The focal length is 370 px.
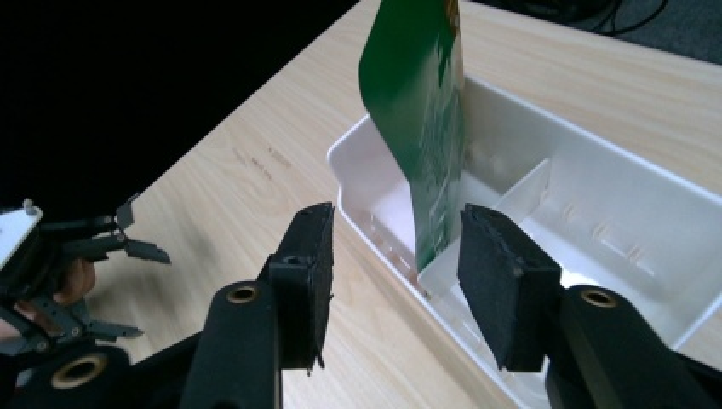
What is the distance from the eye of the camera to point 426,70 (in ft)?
0.484

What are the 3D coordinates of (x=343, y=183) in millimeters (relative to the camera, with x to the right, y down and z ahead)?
(-15, -18, 315)

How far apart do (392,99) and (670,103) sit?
32.5 centimetres

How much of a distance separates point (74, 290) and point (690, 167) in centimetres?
55.8

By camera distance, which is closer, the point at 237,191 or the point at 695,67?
the point at 695,67

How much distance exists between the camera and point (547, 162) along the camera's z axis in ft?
0.853

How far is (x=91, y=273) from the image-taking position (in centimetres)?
38.2

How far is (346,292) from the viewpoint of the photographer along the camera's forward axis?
0.331 meters

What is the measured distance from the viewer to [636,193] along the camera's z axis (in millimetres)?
222

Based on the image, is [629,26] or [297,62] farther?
[629,26]

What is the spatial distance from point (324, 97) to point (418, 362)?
0.334m

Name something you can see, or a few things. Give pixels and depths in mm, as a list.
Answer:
- cross divider [509, 200]: 262 mm
- tray [356, 149]: 307 mm
- pouch [418, 103]: 143 mm

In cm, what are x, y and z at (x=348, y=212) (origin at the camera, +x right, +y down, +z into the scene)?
(-1.0, 0.7, 31.7)

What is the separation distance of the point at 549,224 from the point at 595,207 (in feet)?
0.134

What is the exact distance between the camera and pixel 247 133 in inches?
19.48

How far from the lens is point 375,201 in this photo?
0.355 metres

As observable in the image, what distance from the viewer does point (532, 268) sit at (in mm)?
69

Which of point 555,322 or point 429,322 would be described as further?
point 429,322
